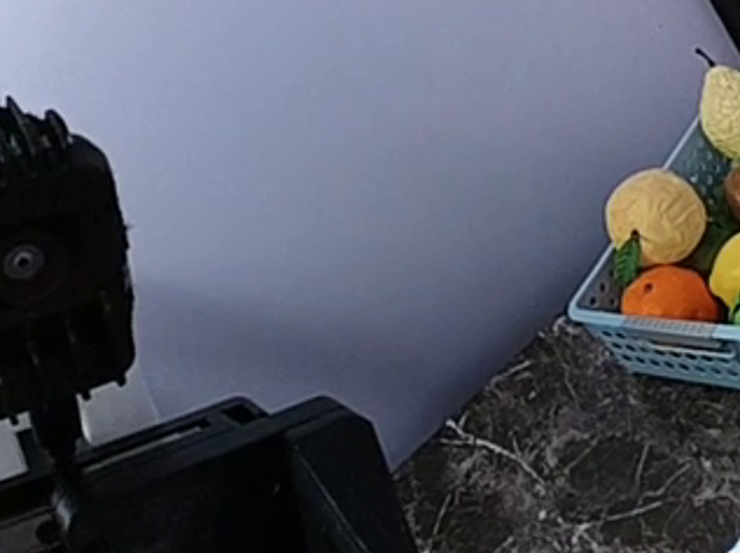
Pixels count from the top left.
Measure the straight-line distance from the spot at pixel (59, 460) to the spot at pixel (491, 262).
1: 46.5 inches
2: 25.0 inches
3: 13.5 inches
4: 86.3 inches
2
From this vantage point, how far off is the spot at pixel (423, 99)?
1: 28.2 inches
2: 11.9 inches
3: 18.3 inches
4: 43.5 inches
1
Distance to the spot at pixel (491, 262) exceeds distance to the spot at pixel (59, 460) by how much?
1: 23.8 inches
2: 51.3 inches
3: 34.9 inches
1
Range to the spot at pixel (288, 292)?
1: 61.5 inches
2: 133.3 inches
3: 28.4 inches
3
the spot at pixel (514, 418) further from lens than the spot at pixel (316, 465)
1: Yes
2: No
1
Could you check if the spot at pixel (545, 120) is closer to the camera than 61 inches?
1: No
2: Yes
2
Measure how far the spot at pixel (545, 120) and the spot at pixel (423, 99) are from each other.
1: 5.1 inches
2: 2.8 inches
1
